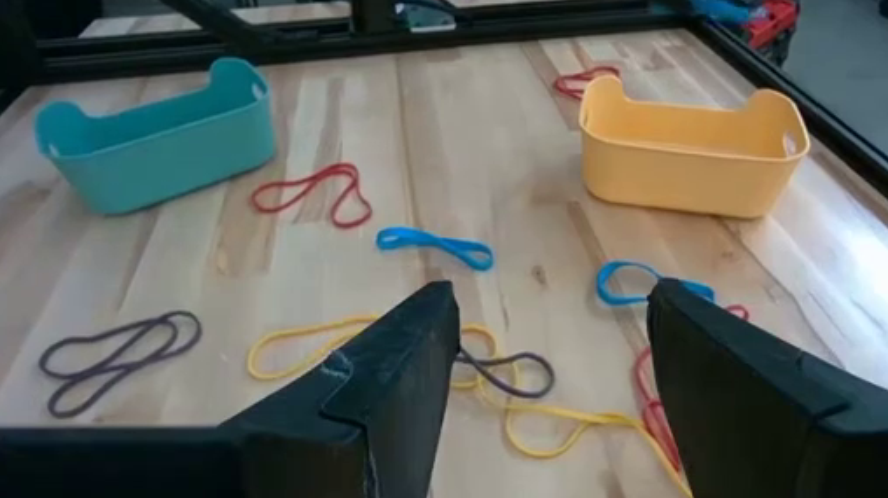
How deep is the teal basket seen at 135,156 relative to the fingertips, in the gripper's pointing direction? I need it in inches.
11.2
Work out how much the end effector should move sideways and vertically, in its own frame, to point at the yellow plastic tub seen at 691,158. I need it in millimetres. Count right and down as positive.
[+109, +42]
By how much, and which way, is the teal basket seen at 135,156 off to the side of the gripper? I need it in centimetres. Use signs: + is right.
-27.0
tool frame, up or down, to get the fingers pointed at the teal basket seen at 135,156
down
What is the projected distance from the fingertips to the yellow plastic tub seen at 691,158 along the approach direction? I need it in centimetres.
26.5
